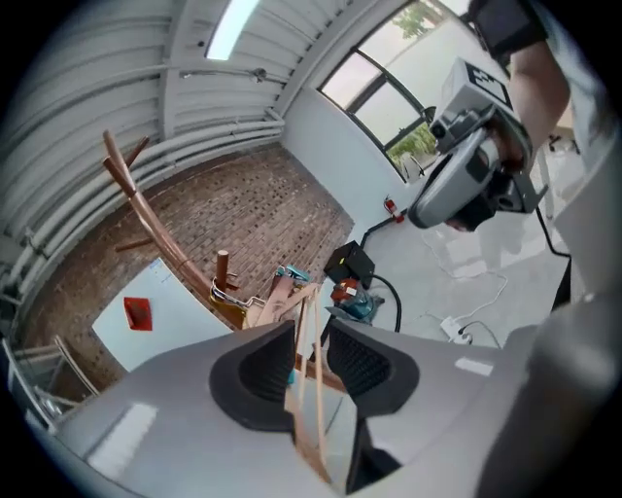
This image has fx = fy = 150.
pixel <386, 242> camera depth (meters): 2.09
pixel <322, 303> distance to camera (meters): 1.71
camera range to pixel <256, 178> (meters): 1.81
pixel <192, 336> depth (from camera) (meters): 0.49
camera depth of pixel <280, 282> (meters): 0.29
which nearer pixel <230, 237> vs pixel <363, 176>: pixel <230, 237>
